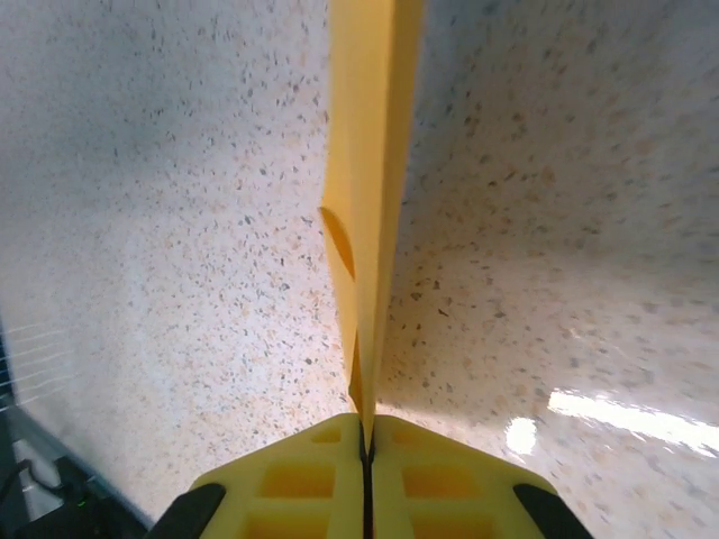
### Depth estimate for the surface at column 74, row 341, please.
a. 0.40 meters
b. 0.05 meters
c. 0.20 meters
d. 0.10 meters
a. 0.40 meters

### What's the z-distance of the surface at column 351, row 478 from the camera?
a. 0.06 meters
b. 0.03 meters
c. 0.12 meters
a. 0.06 meters

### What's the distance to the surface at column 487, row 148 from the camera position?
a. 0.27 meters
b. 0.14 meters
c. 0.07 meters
b. 0.14 meters

